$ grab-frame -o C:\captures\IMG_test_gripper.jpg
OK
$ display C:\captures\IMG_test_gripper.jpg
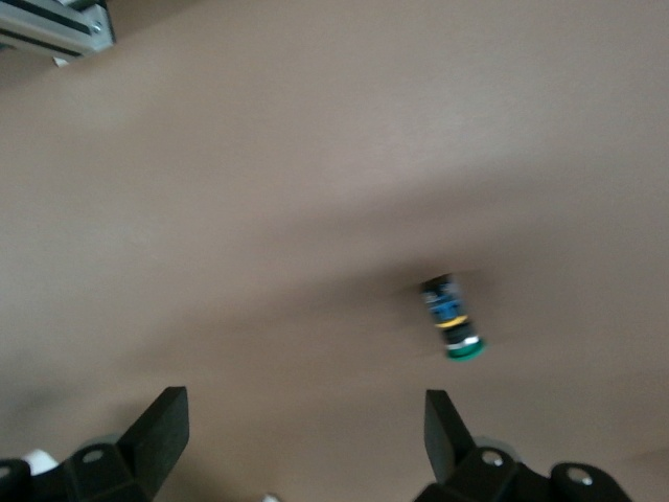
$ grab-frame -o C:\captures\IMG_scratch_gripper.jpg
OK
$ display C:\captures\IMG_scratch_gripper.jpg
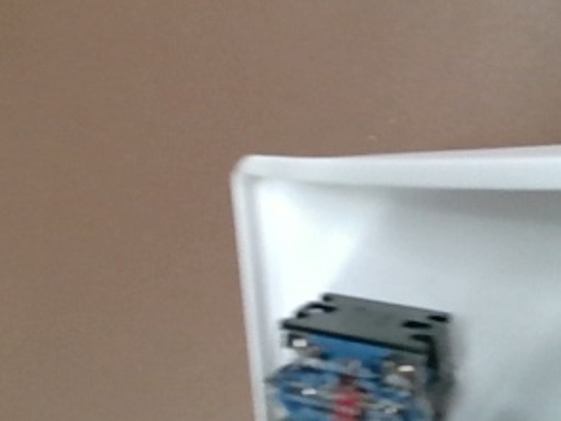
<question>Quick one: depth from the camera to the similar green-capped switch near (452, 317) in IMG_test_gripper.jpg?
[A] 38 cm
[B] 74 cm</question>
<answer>[A]</answer>
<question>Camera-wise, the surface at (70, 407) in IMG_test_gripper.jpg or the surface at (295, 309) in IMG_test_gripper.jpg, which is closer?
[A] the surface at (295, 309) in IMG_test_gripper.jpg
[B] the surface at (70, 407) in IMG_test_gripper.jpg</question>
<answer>[A]</answer>
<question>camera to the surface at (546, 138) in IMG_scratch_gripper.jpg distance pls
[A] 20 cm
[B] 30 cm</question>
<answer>[B]</answer>
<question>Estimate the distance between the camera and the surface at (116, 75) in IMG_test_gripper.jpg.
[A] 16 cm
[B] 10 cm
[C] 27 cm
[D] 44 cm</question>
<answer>[D]</answer>
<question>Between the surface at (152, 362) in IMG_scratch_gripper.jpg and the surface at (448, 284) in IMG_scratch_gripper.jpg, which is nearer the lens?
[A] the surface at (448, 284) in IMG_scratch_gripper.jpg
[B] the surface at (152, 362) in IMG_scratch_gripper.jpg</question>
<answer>[A]</answer>
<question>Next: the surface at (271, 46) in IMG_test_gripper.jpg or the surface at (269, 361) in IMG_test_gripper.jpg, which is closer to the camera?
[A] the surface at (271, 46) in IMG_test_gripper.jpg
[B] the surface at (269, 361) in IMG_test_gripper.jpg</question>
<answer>[A]</answer>
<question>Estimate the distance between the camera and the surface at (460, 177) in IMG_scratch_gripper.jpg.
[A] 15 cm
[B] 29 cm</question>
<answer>[A]</answer>
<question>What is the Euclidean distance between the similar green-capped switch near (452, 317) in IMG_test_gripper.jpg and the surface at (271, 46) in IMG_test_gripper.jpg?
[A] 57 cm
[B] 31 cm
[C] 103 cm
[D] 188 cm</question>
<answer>[B]</answer>
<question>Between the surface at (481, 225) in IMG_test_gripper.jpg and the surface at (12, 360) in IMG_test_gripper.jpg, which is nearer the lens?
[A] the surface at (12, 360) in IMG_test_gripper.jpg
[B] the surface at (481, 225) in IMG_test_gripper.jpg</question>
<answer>[B]</answer>
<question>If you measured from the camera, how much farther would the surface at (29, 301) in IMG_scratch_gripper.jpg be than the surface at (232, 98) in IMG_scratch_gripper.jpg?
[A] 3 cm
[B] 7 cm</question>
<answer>[B]</answer>
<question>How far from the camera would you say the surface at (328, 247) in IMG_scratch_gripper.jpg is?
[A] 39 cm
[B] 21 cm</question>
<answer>[B]</answer>
